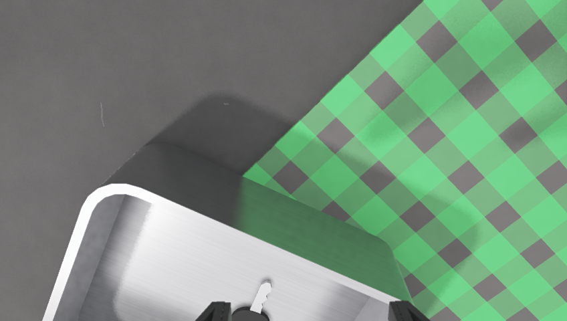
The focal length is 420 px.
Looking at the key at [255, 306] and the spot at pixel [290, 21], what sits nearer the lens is the spot at pixel [290, 21].
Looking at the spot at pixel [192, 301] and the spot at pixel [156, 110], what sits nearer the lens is the spot at pixel [156, 110].
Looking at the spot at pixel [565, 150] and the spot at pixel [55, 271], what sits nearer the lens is the spot at pixel [565, 150].
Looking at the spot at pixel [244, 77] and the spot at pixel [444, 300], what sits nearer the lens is the spot at pixel [244, 77].
